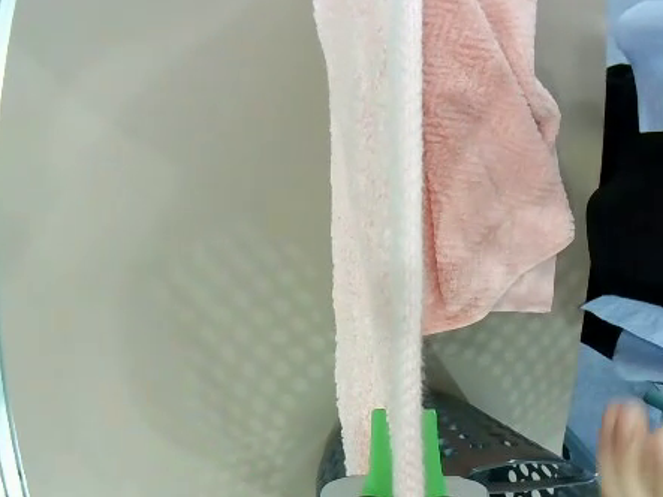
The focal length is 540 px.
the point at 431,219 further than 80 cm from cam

no

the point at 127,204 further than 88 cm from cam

no

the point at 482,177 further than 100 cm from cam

no

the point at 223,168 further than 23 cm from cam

yes

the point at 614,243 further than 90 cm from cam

no

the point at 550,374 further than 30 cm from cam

yes

